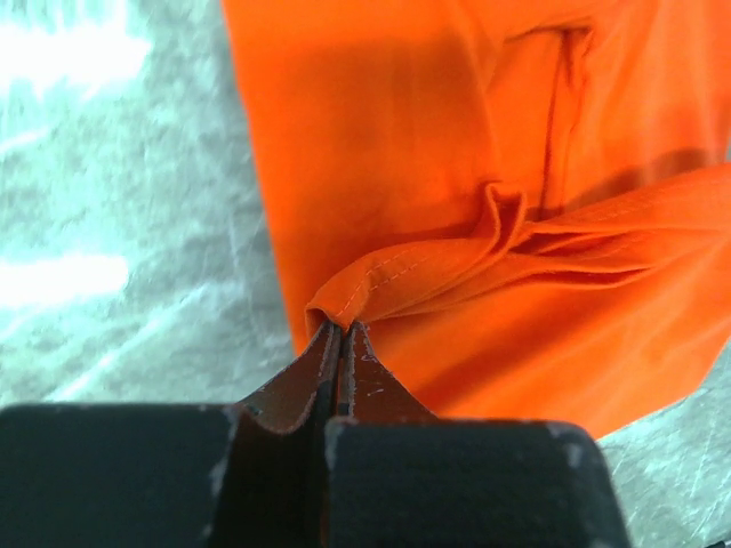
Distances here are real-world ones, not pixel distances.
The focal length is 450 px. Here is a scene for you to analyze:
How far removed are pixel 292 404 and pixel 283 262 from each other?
0.093m

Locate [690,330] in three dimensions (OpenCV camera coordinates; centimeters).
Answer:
(16.3, 2.7, 22.0)

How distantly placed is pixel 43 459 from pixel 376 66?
147 mm

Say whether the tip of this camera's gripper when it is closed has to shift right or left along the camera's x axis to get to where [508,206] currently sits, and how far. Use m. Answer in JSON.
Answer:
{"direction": "right", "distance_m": 0.063}

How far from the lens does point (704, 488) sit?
0.354 m

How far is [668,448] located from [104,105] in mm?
386

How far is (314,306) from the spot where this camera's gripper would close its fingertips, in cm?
1.3

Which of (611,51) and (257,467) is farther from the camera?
(611,51)

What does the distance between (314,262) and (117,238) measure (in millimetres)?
67

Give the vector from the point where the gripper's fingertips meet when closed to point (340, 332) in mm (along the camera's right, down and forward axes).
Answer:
(-1, -1, -19)

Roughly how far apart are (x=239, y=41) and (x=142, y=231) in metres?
0.069

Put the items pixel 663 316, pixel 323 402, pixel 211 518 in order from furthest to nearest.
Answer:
pixel 663 316 > pixel 323 402 > pixel 211 518

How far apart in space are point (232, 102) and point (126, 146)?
3.6 centimetres

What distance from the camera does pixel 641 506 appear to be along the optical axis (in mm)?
331

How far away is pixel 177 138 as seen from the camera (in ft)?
0.470

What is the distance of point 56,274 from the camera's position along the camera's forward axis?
0.146 meters

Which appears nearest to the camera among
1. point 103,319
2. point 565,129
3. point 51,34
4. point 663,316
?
point 51,34

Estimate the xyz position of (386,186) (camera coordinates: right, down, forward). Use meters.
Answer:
(0.008, -0.033, 0.165)

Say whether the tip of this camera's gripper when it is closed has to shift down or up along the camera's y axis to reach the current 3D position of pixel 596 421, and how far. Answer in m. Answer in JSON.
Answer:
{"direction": "down", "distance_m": 0.059}

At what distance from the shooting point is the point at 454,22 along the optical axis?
0.148 meters

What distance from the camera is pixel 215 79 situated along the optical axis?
141 mm

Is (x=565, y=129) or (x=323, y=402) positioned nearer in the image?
(x=323, y=402)

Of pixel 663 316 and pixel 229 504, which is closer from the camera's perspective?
pixel 229 504

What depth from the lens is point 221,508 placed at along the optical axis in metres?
0.034

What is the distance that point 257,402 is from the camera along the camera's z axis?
3.18 inches

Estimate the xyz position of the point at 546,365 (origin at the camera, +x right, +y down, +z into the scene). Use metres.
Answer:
(0.079, 0.039, 0.193)

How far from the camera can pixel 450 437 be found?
3.2 centimetres
